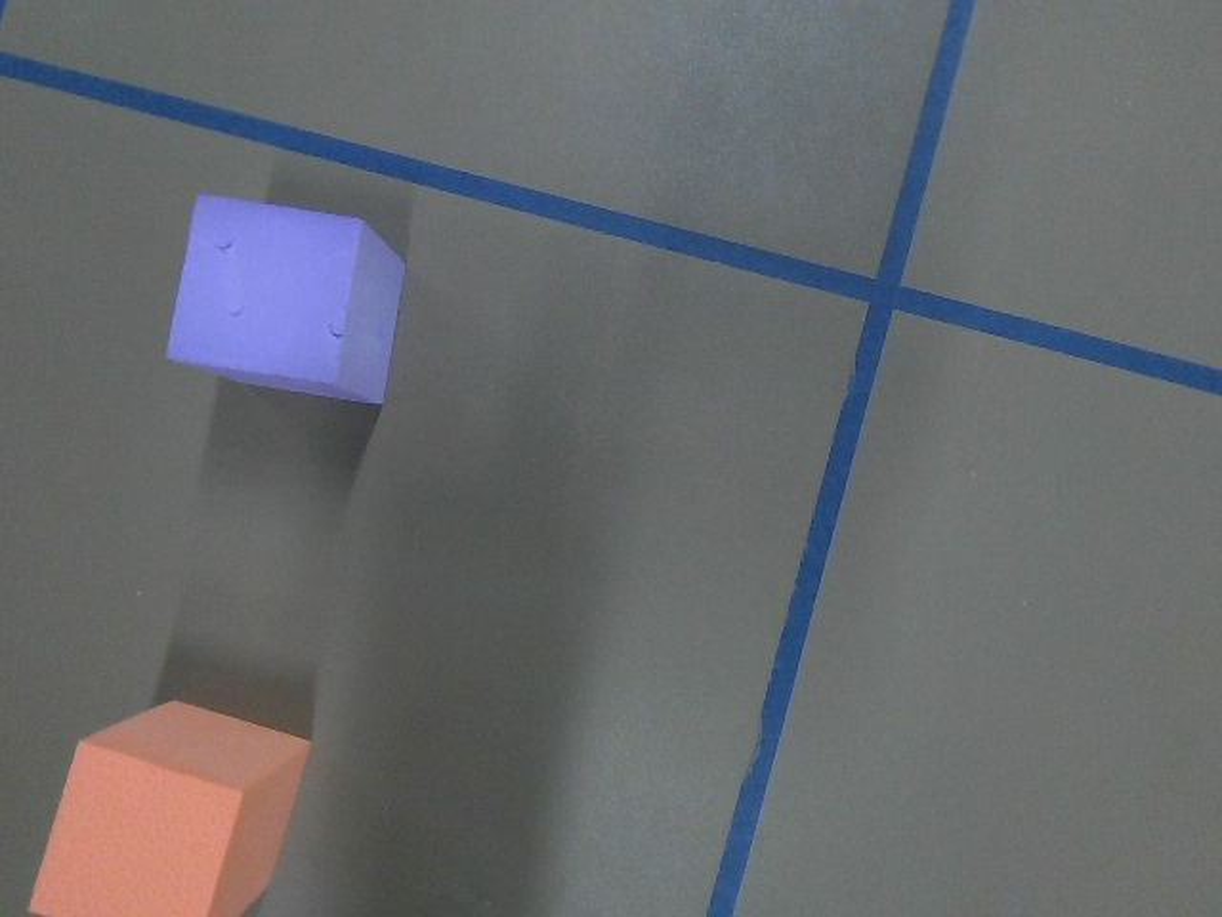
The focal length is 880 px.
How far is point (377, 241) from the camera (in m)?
0.33
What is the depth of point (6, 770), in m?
0.36
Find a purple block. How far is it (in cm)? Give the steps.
Position in the image: (291, 291)
Edge pixels: (181, 280), (396, 316)
Span in the image = √((396 - 181)² + (316 - 280)²) = 218 px
Physical span ≈ 8.0 cm
Distance from the camera = focal length × physical span / span in the image = 880 × 8.0 / 218 = 32.3 cm
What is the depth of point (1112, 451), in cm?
36.1
